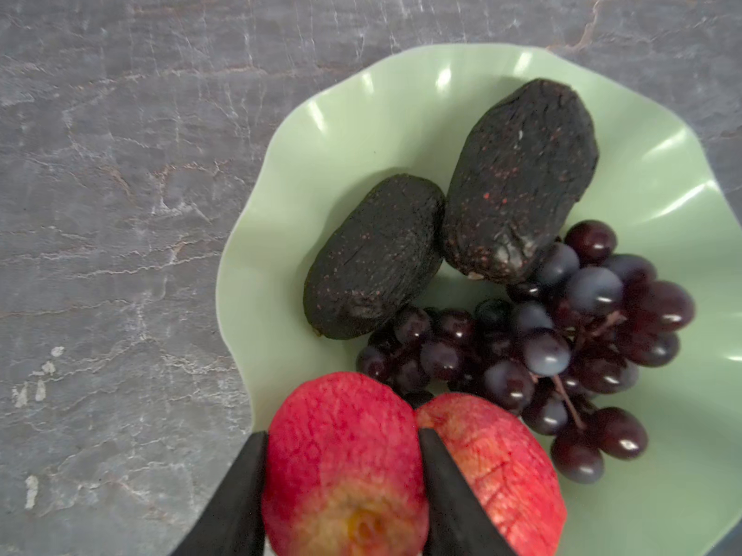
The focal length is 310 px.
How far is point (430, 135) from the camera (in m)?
0.169
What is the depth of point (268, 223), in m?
0.133
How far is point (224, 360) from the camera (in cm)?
18.1
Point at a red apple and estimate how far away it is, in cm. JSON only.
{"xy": [338, 413], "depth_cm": 8.2}
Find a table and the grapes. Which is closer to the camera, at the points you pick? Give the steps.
Table: at (54, 241), depth: about 18.9 cm
Grapes: at (536, 338), depth: about 12.4 cm
Depths: 12.4 < 18.9
Closer to the camera: grapes
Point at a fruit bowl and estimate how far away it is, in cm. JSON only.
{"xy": [319, 121], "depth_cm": 14.5}
